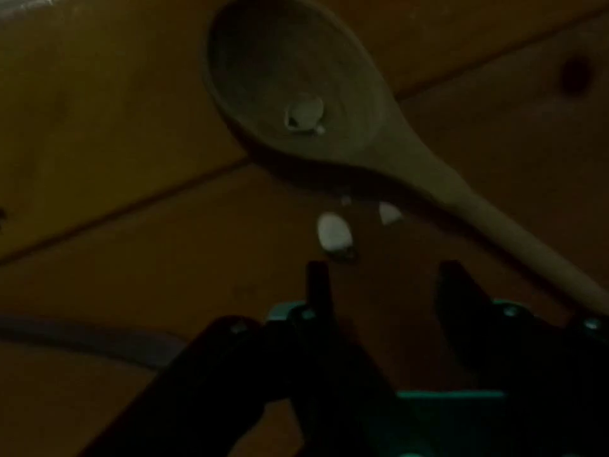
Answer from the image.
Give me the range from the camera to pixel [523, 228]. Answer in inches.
8.3
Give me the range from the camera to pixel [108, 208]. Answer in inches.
6.8
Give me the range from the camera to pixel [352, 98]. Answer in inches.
7.1
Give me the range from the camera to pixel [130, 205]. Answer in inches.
6.9
